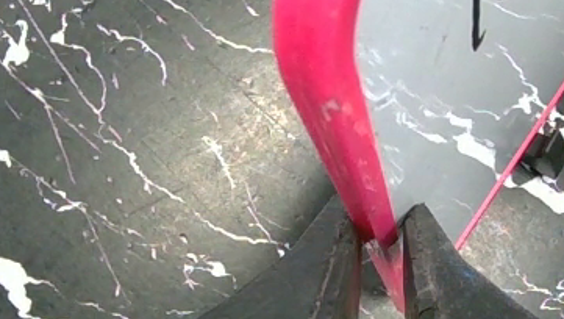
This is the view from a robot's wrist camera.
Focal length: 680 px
In the real scene, pixel (x=531, y=266) and pixel (x=335, y=255) are separated by 24.3 centimeters, point to point.
Depth-wise, of pixel (x=127, y=202) and pixel (x=399, y=225), the nearer is pixel (x=399, y=225).
The camera's distance to pixel (x=269, y=49) comes out to 32.6 centimeters.
Between pixel (x=282, y=175) and pixel (x=335, y=255), the object deeper in the scene is pixel (x=282, y=175).
In this image, the depth of pixel (x=250, y=89) is roughly 32.3 centimeters.
From where the picture was taken, pixel (x=531, y=266) is about 32.1 centimeters away.
The vector from pixel (x=127, y=202) to pixel (x=282, y=175) has a length of 6.9 centimeters.
